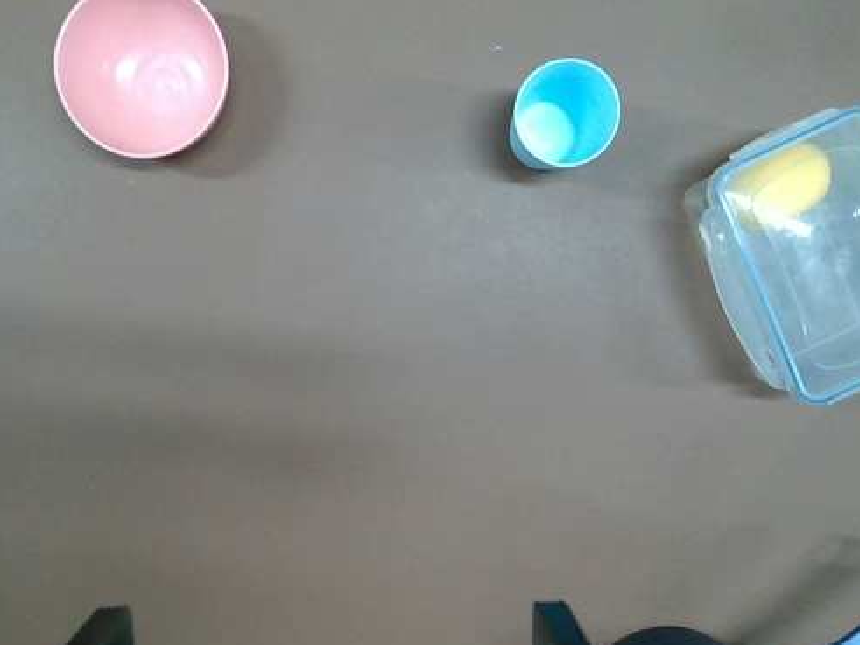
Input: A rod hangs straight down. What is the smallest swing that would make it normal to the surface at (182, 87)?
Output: about 5 deg
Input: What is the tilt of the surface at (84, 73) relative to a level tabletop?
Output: about 44 deg
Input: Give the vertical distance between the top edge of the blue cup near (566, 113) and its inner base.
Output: about 69 millimetres
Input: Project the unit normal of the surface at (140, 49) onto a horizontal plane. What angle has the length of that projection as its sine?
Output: about 23 deg
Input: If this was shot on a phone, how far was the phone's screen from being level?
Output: about 5 deg
